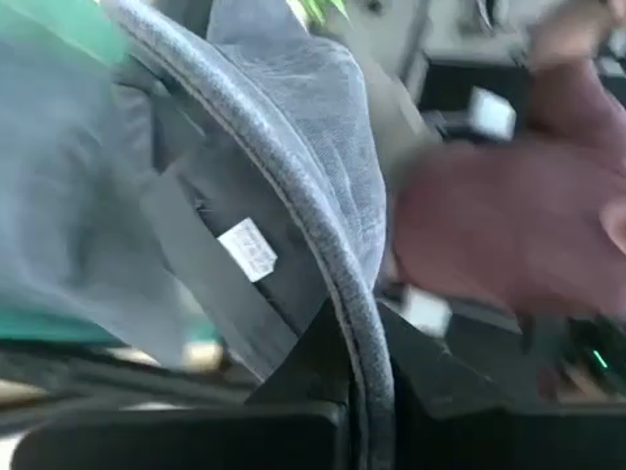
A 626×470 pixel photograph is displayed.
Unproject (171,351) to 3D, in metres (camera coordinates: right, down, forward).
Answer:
(-0.093, 0.076, 0.274)

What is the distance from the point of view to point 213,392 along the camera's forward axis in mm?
297

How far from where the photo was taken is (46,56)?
23.1 centimetres

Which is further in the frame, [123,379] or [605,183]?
[605,183]

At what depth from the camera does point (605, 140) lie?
75.2cm

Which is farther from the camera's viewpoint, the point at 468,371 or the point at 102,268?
the point at 102,268

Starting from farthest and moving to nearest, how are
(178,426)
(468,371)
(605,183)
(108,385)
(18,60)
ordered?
1. (605,183)
2. (108,385)
3. (18,60)
4. (468,371)
5. (178,426)

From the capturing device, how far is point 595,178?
2.427 feet

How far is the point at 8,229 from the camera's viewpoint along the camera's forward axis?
0.733 feet

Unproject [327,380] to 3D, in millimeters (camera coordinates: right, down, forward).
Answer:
(2, 22, 65)

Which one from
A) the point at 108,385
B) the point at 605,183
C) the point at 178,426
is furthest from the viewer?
the point at 605,183

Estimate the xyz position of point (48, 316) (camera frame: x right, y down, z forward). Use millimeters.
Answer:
(-158, 49, 249)

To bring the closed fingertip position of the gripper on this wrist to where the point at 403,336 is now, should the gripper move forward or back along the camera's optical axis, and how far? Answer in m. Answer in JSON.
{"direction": "back", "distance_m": 0.027}

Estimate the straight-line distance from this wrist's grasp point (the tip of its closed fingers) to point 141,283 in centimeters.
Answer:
19.0

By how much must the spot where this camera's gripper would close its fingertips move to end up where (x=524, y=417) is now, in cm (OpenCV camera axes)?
(0.9, -0.5, -7.4)

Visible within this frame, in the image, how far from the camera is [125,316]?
10.11 inches

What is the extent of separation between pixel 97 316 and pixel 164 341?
44mm

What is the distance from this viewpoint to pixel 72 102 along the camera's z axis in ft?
0.775

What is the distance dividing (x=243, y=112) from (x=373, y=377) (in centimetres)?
5.0

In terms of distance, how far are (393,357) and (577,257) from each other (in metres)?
0.792

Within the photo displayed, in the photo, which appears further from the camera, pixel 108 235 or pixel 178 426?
pixel 108 235

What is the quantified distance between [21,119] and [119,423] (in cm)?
24.7

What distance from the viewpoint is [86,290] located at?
246mm

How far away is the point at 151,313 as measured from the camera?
264 millimetres

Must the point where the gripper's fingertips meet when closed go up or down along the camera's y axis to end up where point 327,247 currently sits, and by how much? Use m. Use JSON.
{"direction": "up", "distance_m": 0.018}
